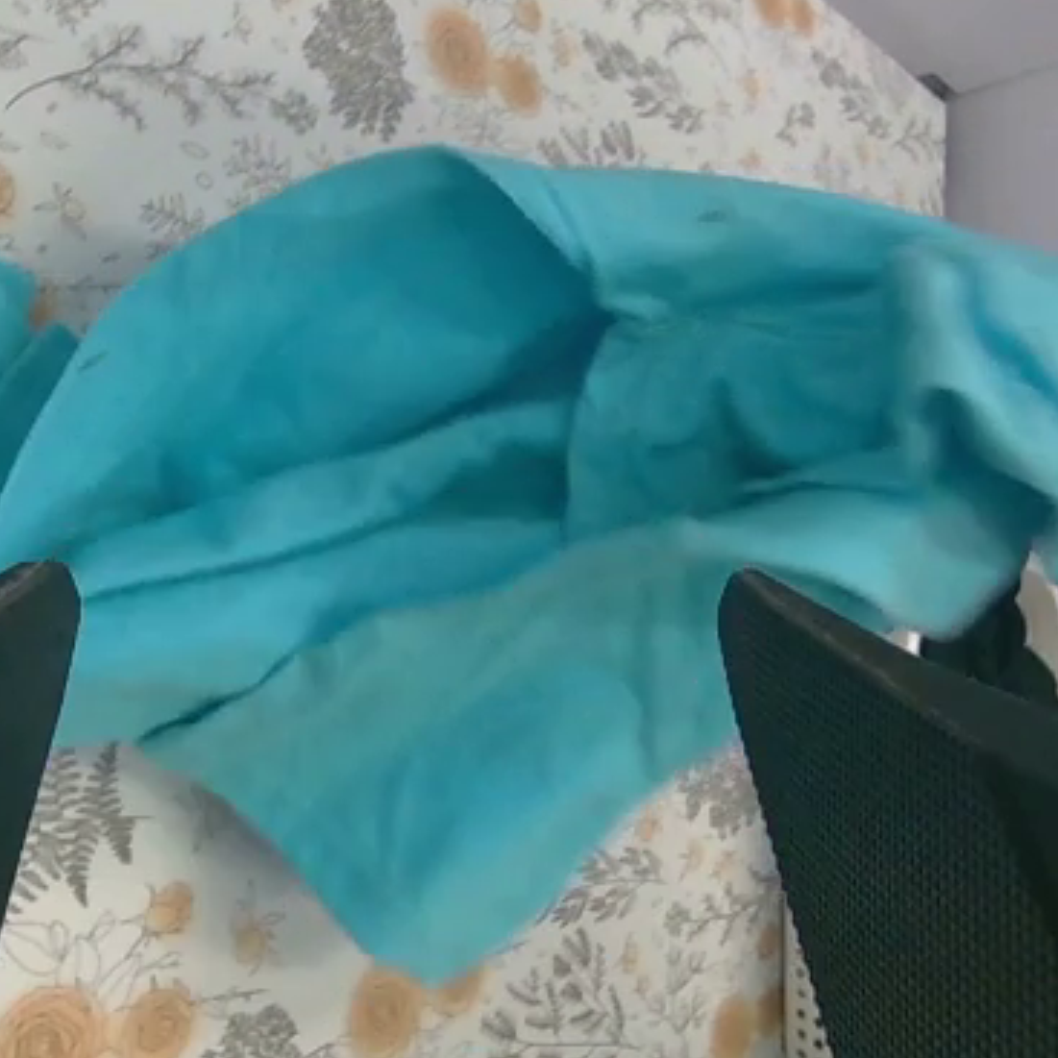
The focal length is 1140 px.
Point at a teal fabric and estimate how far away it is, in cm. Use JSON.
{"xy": [405, 477], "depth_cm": 35.1}
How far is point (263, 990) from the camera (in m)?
0.42
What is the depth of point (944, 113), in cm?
86.4
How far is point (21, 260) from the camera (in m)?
0.37
